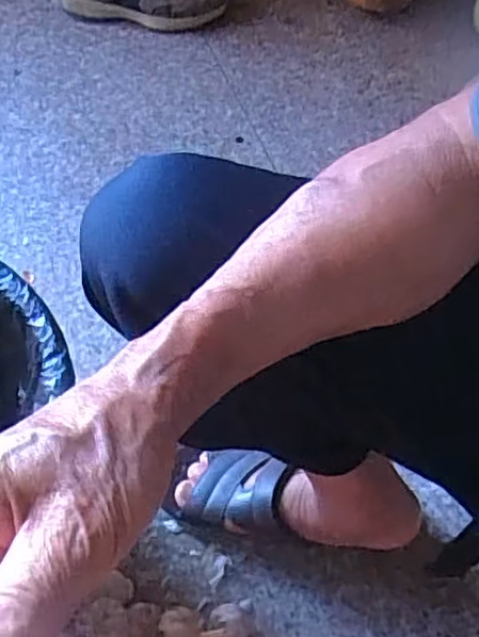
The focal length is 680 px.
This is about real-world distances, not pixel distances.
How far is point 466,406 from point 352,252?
0.27 m

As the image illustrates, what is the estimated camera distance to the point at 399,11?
102.1 centimetres

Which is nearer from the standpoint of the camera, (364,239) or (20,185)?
(364,239)

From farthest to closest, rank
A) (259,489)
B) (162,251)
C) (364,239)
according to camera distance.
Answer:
(259,489) > (162,251) > (364,239)

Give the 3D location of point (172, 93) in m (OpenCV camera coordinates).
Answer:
(-0.097, -0.321, 0.950)

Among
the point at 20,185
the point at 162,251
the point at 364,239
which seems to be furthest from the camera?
the point at 20,185

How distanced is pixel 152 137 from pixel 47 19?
10.71 inches

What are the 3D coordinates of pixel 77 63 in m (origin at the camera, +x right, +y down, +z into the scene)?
(-0.235, -0.370, 0.952)

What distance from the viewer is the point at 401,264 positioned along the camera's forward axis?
0.33m

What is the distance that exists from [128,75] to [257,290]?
75.8 centimetres

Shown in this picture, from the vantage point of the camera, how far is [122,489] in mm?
237

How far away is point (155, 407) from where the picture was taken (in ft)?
0.84

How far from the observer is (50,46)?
37.86 inches

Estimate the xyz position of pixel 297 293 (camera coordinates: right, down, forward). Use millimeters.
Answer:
(24, -12, 307)

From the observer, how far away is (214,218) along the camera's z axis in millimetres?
369

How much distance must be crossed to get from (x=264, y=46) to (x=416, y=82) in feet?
0.74

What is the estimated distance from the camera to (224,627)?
2.049ft

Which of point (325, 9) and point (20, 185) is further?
point (325, 9)

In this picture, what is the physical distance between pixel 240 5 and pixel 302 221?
0.81 m

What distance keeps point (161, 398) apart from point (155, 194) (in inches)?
5.67

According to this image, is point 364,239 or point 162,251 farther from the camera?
point 162,251

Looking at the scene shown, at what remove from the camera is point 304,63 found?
99.5cm

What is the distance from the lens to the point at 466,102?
1.116 ft
